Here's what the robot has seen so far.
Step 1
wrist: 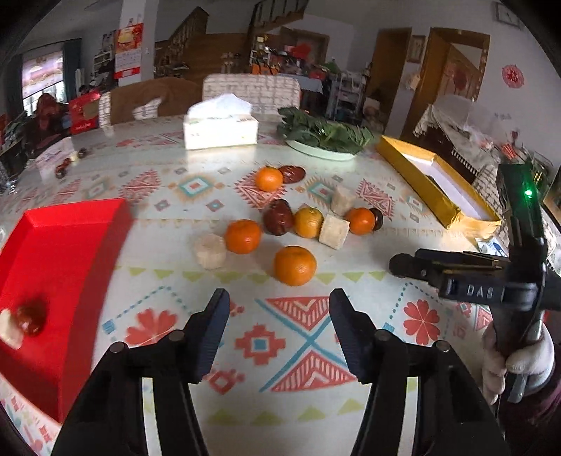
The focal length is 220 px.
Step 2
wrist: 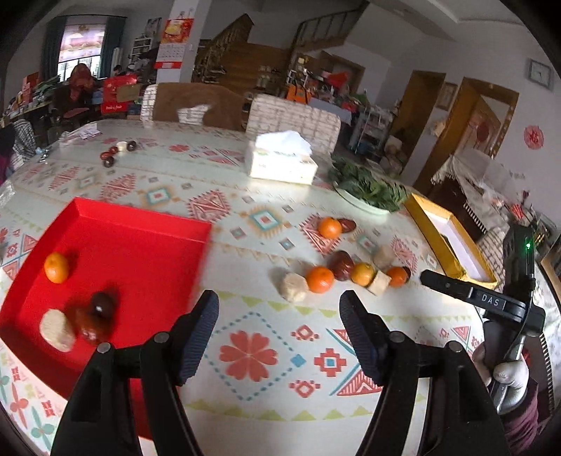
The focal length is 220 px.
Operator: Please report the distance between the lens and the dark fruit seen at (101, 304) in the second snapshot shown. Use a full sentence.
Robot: The dark fruit seen at (101, 304) in the second snapshot shown is at a depth of 145 millimeters.
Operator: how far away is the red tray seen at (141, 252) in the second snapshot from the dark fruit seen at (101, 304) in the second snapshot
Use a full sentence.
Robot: The dark fruit seen at (101, 304) in the second snapshot and the red tray seen at (141, 252) in the second snapshot are 93 millimeters apart.
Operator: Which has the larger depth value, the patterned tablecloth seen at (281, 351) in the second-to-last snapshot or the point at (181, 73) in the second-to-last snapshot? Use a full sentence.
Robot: Between the point at (181, 73) in the second-to-last snapshot and the patterned tablecloth seen at (281, 351) in the second-to-last snapshot, the one that lies farther from the camera is the point at (181, 73) in the second-to-last snapshot.
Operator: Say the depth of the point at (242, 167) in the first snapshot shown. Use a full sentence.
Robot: In camera coordinates, the point at (242, 167) in the first snapshot shown has a depth of 333 millimeters.
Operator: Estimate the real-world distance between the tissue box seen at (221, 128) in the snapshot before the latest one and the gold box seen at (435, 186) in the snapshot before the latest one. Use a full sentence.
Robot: A string stretched from the tissue box seen at (221, 128) in the snapshot before the latest one to the gold box seen at (435, 186) in the snapshot before the latest one would measure 404 millimeters.
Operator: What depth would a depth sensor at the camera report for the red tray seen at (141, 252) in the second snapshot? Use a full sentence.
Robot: Along the camera's viewing axis, the red tray seen at (141, 252) in the second snapshot is 226 millimeters out.
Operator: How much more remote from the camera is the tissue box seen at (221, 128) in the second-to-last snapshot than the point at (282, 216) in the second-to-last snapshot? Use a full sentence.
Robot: Seen from the camera, the tissue box seen at (221, 128) in the second-to-last snapshot lies further off than the point at (282, 216) in the second-to-last snapshot by about 134 millimeters.
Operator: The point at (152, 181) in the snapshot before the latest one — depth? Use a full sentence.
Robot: Seen from the camera, the point at (152, 181) in the snapshot before the latest one lies at a depth of 280 millimeters.
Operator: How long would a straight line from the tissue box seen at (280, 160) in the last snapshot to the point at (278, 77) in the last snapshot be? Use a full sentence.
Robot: The 3D distance between the tissue box seen at (280, 160) in the last snapshot and the point at (278, 77) in the last snapshot comes to 3395 millimeters.
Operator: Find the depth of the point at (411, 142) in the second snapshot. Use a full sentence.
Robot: The point at (411, 142) in the second snapshot sits 2754 millimeters from the camera.
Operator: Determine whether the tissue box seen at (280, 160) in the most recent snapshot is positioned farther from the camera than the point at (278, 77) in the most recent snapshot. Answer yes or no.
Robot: No
